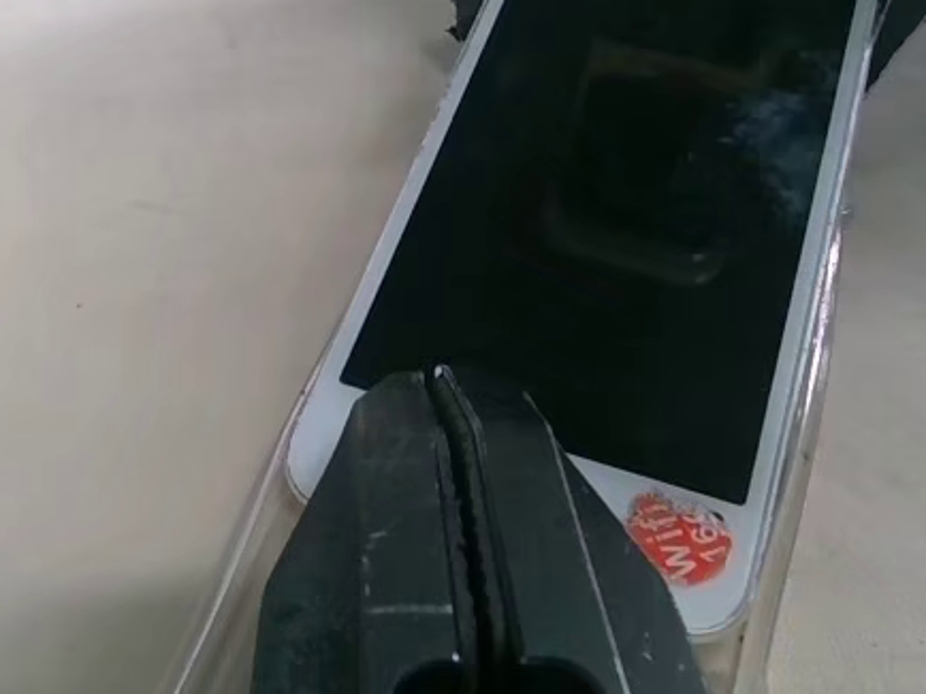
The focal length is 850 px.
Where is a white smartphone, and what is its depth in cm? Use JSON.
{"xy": [613, 227], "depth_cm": 11.0}
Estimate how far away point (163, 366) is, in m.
0.124
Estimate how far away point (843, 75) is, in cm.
11.5
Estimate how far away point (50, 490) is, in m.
0.115
